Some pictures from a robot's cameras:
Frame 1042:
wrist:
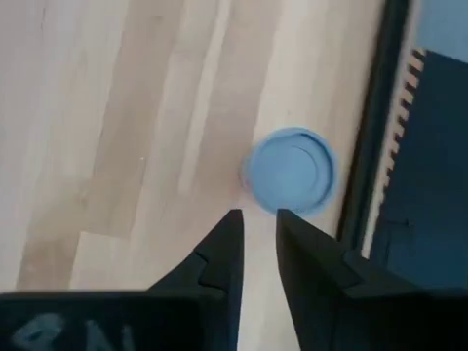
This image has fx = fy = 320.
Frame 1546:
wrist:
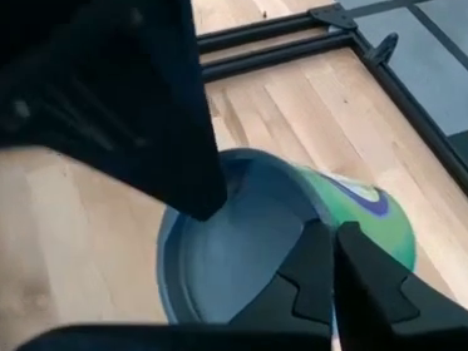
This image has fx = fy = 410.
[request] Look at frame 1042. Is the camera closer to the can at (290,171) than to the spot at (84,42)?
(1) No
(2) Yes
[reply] 2
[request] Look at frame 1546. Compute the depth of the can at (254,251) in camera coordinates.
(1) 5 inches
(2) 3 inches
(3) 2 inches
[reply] 1
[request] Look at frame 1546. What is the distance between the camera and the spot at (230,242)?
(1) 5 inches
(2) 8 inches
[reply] 1
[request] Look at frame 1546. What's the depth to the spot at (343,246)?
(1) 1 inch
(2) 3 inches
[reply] 2
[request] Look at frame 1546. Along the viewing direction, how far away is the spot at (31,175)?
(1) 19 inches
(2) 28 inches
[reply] 1
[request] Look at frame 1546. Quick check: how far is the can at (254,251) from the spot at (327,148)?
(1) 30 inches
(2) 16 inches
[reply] 2
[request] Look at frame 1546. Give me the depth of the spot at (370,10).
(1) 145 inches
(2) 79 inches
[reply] 2
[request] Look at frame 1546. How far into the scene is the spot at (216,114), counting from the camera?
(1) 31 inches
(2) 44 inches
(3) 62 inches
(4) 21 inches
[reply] 4
